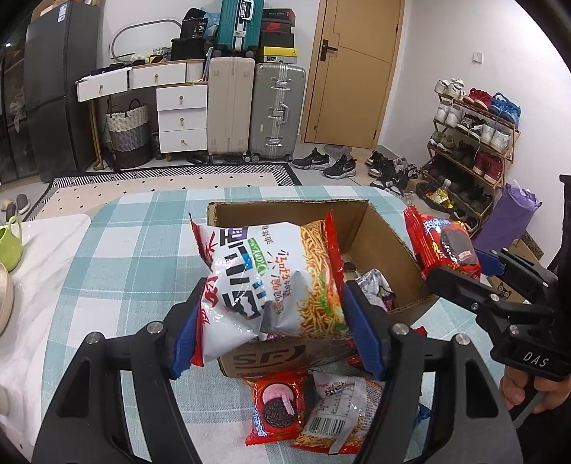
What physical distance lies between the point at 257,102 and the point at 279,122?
0.281 meters

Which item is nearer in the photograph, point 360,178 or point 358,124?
point 360,178

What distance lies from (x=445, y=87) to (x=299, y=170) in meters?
1.800

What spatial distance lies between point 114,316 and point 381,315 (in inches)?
14.71

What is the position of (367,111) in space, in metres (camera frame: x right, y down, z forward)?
(1.129, -1.629, 2.660)

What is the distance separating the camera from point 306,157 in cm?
227.3

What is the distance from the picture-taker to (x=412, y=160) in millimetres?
2551

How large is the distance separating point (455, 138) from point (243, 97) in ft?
6.947

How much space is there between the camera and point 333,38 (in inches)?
74.80

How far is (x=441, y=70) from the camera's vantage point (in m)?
1.709

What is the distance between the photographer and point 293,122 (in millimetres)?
1900

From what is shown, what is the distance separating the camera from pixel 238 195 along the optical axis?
572 mm

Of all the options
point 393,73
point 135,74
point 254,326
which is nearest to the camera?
point 254,326

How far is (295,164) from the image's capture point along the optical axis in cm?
210.8

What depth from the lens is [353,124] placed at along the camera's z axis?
107.75 inches

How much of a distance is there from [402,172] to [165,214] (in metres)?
2.378

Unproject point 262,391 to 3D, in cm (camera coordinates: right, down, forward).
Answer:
(-2.5, 18.5, 21.8)

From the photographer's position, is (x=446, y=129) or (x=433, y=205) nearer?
(x=433, y=205)

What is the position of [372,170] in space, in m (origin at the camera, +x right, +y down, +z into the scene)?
(0.948, -0.659, 2.302)

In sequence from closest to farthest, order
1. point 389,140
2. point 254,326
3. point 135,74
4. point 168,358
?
point 168,358
point 254,326
point 135,74
point 389,140

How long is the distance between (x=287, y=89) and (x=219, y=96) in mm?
575

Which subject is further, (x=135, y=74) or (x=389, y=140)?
(x=389, y=140)

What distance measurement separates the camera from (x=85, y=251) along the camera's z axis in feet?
1.124
